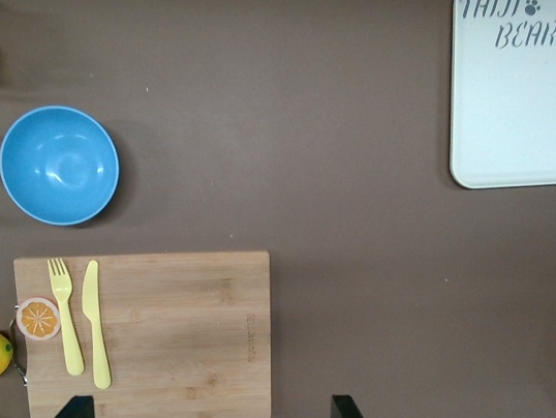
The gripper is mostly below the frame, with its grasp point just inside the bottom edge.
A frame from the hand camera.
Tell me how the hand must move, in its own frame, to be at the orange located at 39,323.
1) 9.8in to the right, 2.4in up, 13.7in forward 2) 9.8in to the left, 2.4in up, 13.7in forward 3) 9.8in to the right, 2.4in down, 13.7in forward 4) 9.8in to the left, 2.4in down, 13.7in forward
4
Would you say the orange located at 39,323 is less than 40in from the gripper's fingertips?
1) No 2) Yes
2
